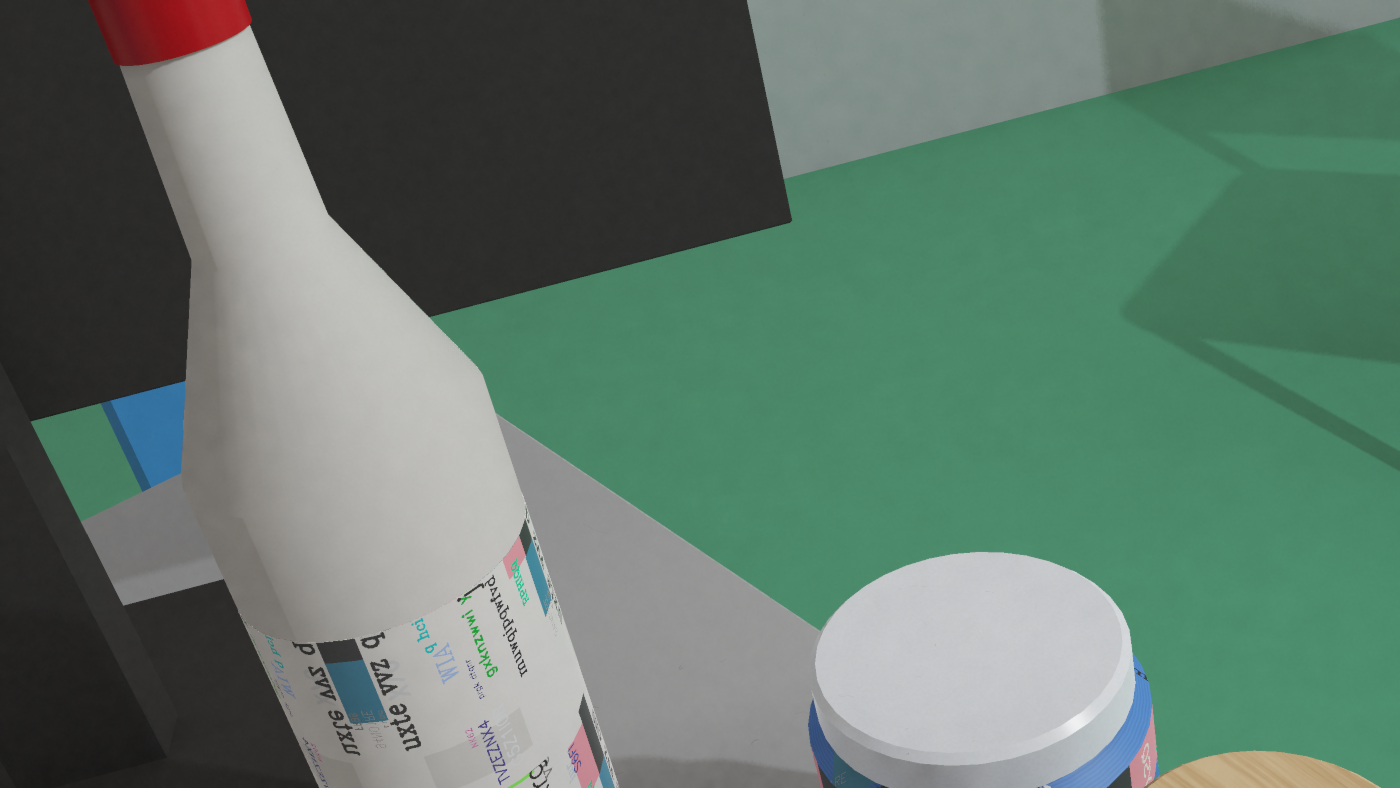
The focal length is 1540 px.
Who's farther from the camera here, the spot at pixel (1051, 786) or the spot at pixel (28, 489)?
The spot at pixel (28, 489) is further away.
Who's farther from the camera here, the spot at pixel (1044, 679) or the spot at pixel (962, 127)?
The spot at pixel (962, 127) is further away.
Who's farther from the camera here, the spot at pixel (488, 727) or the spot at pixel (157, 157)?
The spot at pixel (488, 727) is further away.
